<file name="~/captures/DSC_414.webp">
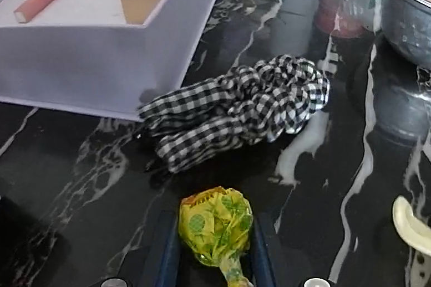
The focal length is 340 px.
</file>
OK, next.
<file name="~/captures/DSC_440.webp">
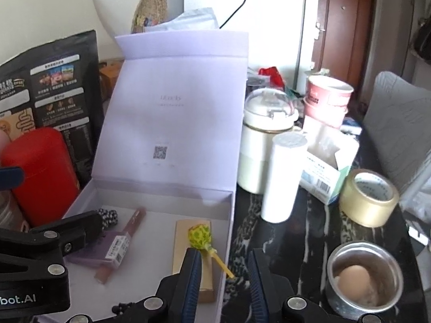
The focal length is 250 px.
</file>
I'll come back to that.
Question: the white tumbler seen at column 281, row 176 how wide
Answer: roughly 4.6 cm

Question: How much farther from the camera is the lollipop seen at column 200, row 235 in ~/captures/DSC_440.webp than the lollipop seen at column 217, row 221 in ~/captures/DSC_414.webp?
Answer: 15.6 cm

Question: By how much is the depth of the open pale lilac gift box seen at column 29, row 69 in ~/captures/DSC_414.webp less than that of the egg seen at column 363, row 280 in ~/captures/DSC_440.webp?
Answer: 8.7 cm

